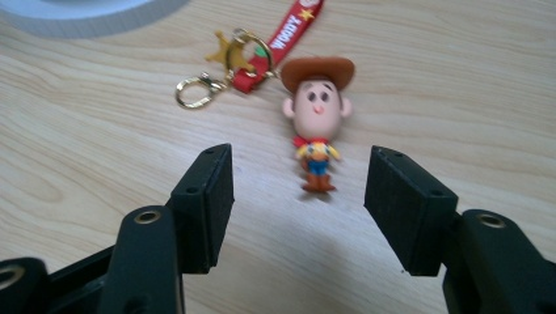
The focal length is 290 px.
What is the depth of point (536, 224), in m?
0.135
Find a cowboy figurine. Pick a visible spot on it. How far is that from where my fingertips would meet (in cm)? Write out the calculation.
Where the fingertips would meet: pixel (300, 173), depth ≈ 11.2 cm
Cowboy figurine: pixel (315, 76), depth ≈ 14.8 cm
Ahead = object depth − fingertip depth = 14.8 − 11.2 = 3.6 cm
Right of the fingertips ≈ 1.1 cm
Down from the fingertips ≈ -4.8 cm
Distance = √(ahead² + right² + down²) = √(3.6² + 1.1² + (-4.8)²) = 6.1 cm
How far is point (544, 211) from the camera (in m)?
0.139
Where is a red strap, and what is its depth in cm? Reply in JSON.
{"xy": [302, 15], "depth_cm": 20.5}
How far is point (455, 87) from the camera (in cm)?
18.2
